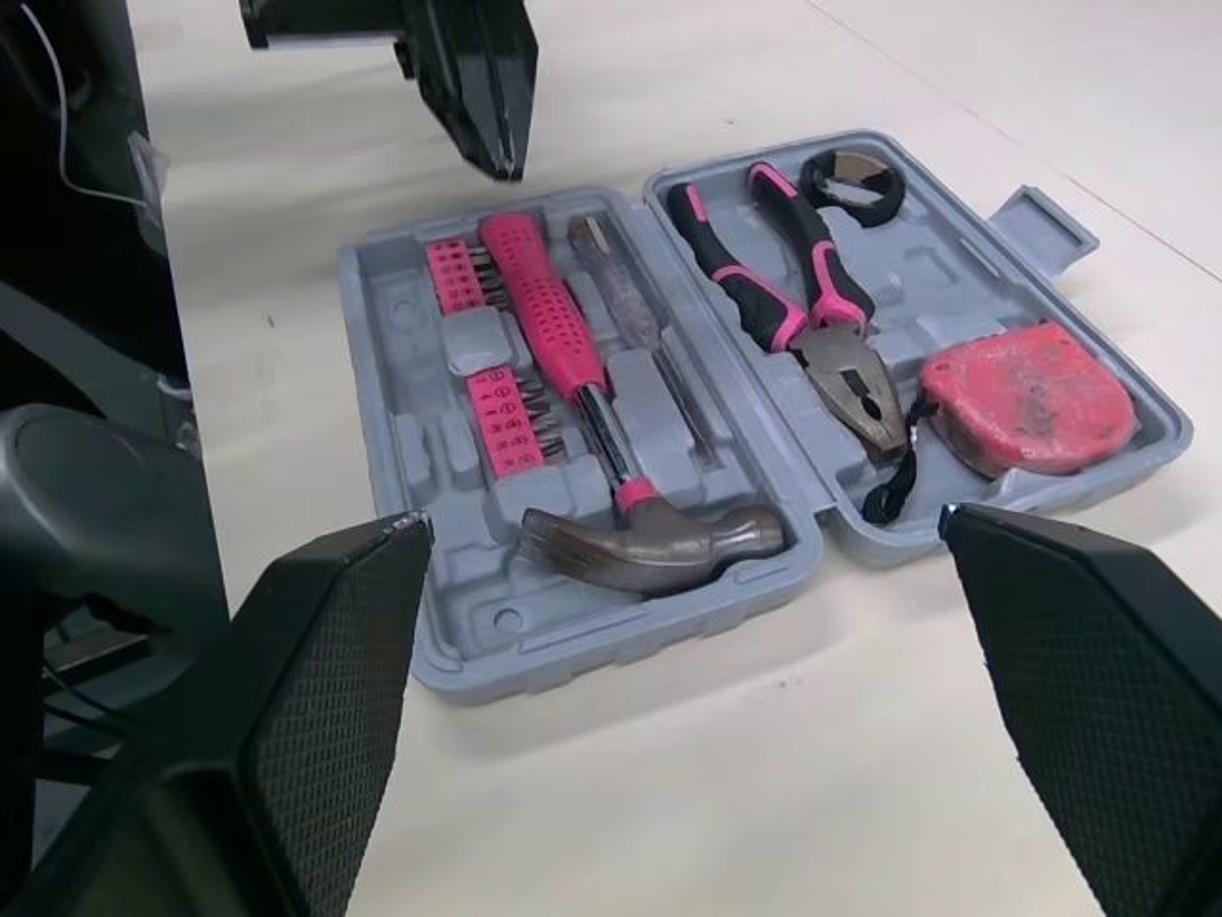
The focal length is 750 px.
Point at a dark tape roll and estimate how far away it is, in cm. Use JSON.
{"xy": [837, 167], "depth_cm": 34.2}
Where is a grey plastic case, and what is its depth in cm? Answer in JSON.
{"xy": [951, 276], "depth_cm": 29.4}
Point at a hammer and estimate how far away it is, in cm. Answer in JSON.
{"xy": [663, 553], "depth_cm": 21.4}
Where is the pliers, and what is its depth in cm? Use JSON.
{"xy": [846, 371], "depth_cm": 25.8}
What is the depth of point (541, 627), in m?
0.209
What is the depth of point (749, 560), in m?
0.214
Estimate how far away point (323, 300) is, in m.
0.312
